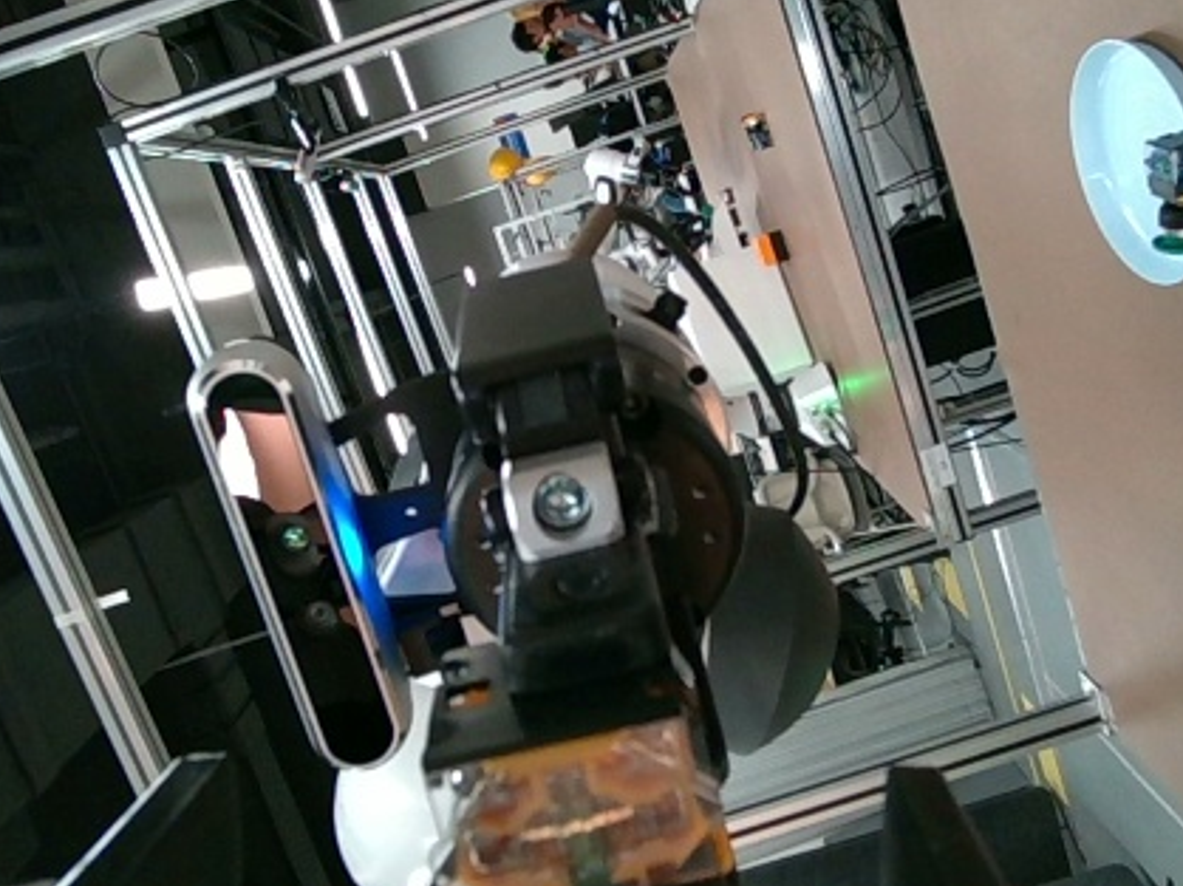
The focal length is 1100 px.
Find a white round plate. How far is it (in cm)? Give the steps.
Position in the image: (1133, 94)
Edges: (1119, 39), (1179, 281)
Apparent size = √((1179 - 1119)² + (281 - 39)²) = 249 px
Actual size ≈ 17.9 cm
Depth = focal length · actual size / apparent size = 1100 · 17.9 / 249 = 79.1 cm
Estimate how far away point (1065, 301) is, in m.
1.067
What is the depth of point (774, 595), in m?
0.385
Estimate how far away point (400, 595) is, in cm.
31.1
